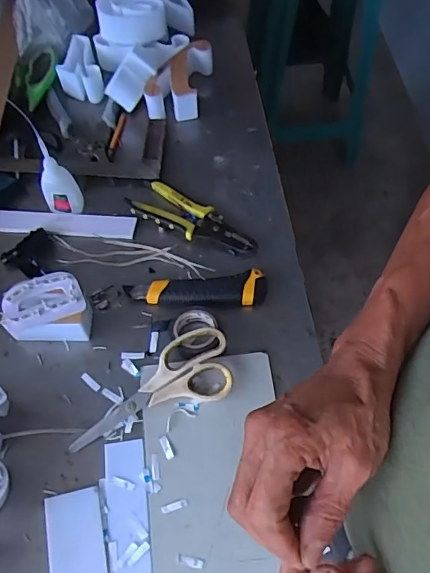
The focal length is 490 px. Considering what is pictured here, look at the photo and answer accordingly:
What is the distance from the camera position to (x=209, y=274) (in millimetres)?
580

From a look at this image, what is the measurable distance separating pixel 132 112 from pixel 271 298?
348 millimetres

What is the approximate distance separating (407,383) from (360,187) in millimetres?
1415

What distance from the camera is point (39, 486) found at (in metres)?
0.47

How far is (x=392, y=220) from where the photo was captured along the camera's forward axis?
1.51 m

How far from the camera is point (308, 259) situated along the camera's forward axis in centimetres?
157.9

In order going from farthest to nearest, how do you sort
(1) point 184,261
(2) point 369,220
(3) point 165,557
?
(2) point 369,220 > (1) point 184,261 > (3) point 165,557

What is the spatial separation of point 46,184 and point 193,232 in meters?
0.18

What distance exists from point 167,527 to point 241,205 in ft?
1.29

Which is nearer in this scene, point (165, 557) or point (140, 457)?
point (165, 557)

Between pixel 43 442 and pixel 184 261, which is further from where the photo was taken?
pixel 184 261

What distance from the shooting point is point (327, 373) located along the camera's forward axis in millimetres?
305

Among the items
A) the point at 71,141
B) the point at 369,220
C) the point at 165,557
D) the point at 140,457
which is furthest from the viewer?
the point at 369,220

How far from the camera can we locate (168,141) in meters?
0.70

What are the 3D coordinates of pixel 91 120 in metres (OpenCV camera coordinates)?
(-0.173, -0.233, 0.724)

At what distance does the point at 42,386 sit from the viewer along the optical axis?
1.729 ft

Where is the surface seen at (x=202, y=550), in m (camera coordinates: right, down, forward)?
(-0.011, 0.243, 0.437)

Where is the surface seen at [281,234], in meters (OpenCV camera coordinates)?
(0.083, -0.064, 0.618)

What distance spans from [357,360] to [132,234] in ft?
1.27

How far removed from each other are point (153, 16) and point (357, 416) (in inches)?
26.16

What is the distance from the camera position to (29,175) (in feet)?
2.20

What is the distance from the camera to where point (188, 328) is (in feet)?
1.84

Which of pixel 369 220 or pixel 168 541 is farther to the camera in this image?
pixel 369 220
